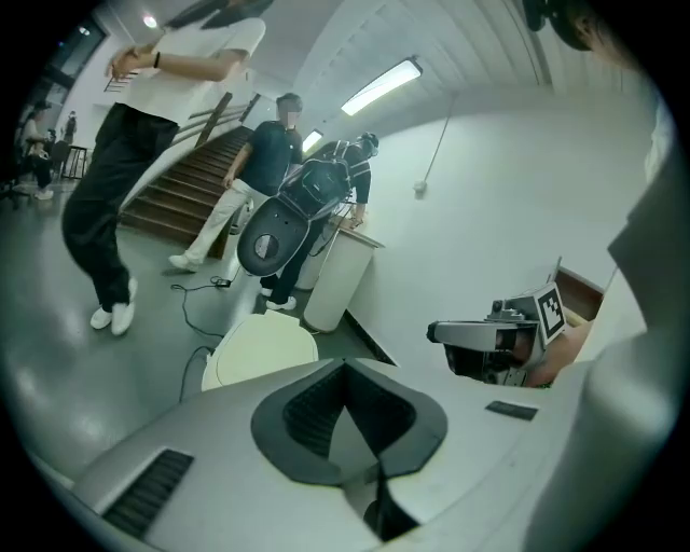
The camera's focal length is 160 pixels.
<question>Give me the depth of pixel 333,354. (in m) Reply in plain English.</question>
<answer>I'd say 1.027 metres.</answer>
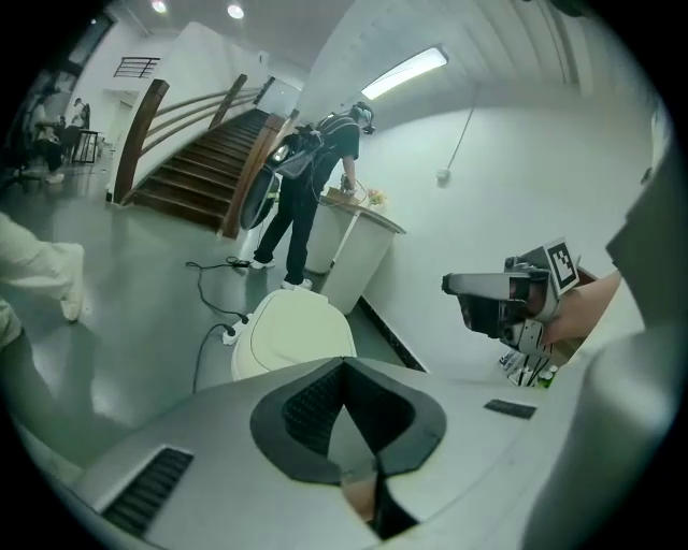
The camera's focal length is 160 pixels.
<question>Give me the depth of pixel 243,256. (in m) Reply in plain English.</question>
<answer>I'd say 1.313 metres.</answer>
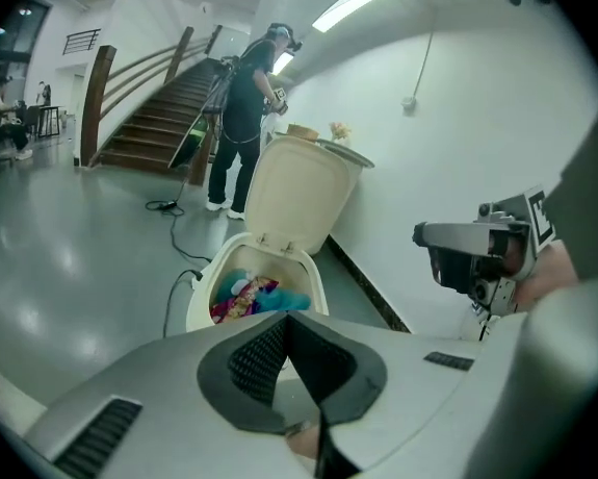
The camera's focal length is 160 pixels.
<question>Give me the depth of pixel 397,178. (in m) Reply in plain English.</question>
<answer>I'd say 0.949 metres.</answer>
